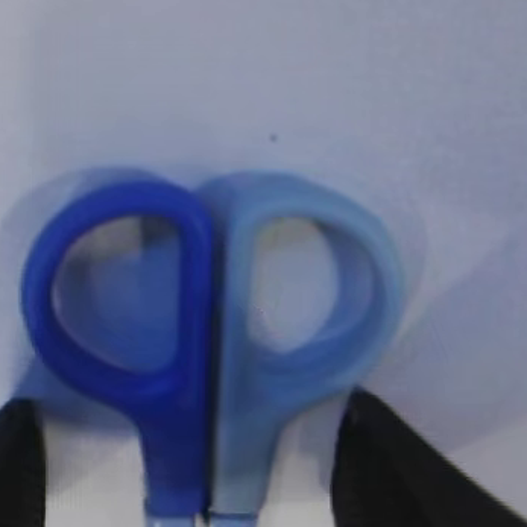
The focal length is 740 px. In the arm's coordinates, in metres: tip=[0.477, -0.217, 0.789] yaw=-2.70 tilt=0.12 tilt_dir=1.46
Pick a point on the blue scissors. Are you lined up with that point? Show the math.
Blue scissors: at (207, 381)
Going straight down, the gripper lands at: (186, 417)
Offset right in the picture ≈ 0.003 m
Offset up in the picture ≈ 0.012 m
Picture right, in the arm's axes = (cos(yaw), sin(yaw)) = (cos(-2.70), sin(-2.70)) = (-0.904, -0.427)
Picture up, in the arm's axes = (-sin(yaw), cos(yaw)) = (0.427, -0.904)
Move = offset right · picture right + offset up · picture up = 0.003 · (-0.904, -0.427) + 0.012 · (0.427, -0.904) = (0.002, -0.012) m
Target = tip + move = (0.477, -0.217) + (0.002, -0.012) = (0.479, -0.229) m
Length of the move = √(0.002² + (-0.012)²) = 0.012 m
Lined up (within 0.02 m)? 0.012 < 0.02, so yes
